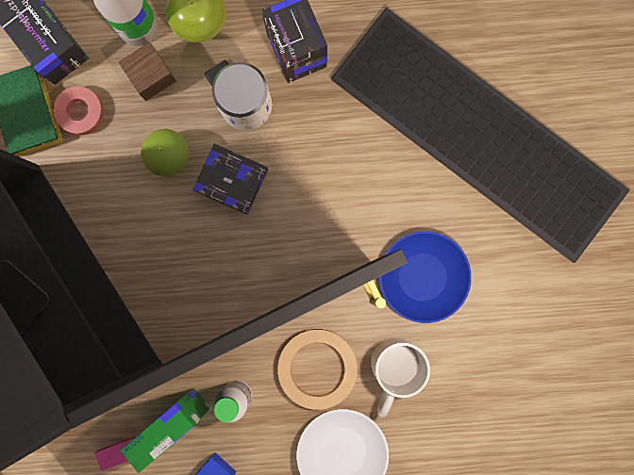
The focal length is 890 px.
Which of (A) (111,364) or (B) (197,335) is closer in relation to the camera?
(A) (111,364)

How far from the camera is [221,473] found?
1217 millimetres

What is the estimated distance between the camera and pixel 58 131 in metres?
1.272

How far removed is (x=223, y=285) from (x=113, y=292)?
15.4 cm

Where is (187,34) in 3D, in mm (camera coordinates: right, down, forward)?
(-179, -281, 1233)

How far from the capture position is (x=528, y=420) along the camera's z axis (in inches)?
49.57

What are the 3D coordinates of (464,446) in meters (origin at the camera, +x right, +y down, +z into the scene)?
(0.208, 0.295, 1.258)

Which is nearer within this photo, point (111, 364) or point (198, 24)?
point (111, 364)

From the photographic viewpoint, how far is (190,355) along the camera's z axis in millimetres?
782

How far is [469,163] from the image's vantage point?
4.137 feet

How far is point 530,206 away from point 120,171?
58.7 centimetres

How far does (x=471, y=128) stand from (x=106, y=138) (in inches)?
20.57

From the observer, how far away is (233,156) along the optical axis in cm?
125.0

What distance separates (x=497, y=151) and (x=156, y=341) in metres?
0.555

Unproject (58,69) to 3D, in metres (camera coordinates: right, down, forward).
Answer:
(-0.361, -0.236, 1.247)

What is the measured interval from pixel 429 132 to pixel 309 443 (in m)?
0.470

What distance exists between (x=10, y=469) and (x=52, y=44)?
597mm

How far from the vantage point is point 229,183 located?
1248 millimetres

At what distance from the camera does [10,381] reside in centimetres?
78.2

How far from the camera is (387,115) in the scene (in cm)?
126.8
